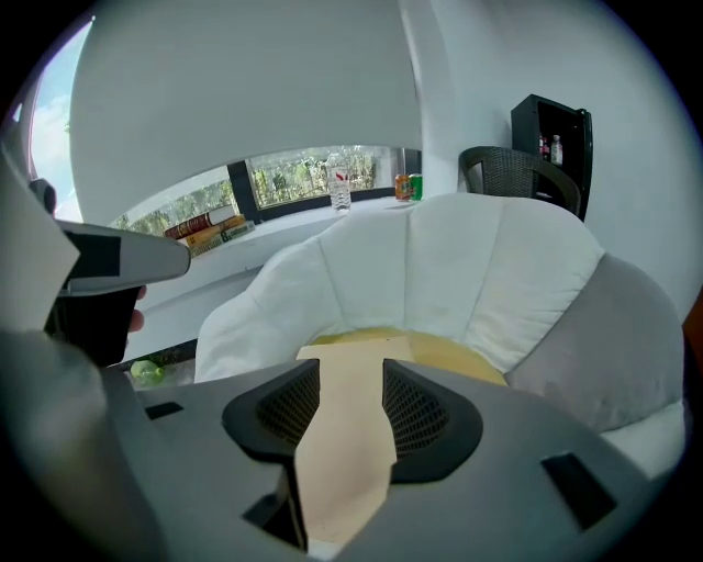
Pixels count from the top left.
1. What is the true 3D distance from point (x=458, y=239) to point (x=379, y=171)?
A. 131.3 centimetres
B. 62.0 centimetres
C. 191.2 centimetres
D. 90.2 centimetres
D.
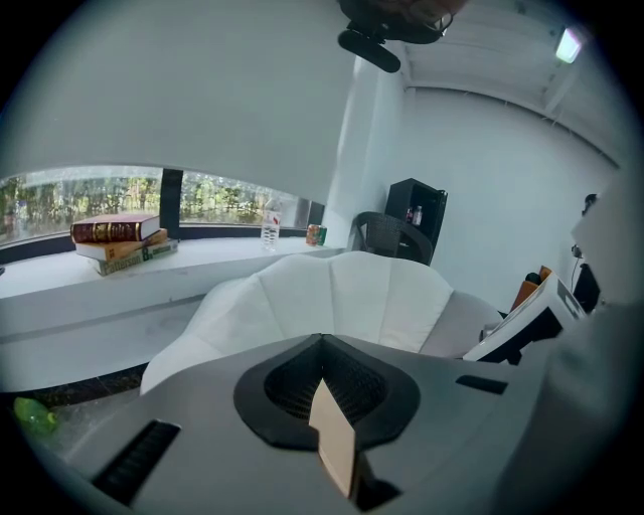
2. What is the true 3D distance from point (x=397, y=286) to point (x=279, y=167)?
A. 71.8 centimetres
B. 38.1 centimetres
A.
